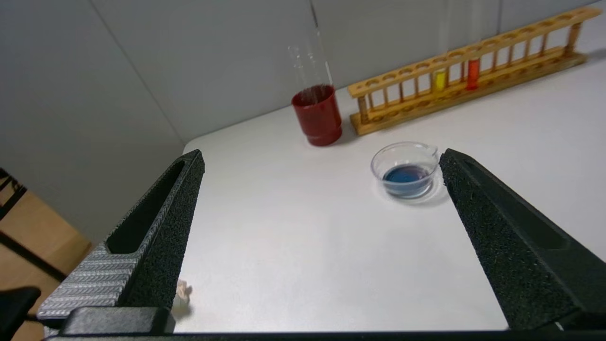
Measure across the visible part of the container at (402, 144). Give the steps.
Physical size ≈ 8.4 cm
Opposite edges: (405, 141), (405, 198)
Apparent size = 198 − 141 = 57 px
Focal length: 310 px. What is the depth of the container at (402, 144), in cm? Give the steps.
Depth = focal length × physical size / apparent size = 310 × 8.4 / 57 = 45.7 cm
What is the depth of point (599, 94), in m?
0.448
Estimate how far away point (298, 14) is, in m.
0.629
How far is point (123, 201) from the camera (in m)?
0.891
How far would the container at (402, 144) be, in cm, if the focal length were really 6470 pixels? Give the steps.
Depth = focal length × physical size / apparent size = 6470 × 8.4 / 57 = 953.5 cm
